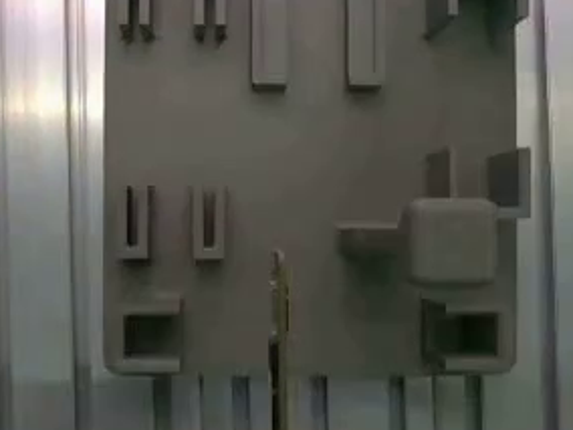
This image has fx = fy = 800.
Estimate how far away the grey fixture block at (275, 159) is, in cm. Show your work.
True span ≈ 20.0 cm
Edges: (106, 157), (526, 162)
Apparent span = √((526 - 106)² + (162 - 157)²) = 420 px
Depth = focal length · true span / apparent span = 800 · 20.0 / 420 = 38.1 cm
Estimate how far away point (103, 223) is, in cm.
39.8
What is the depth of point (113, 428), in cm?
40.2
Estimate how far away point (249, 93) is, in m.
0.400
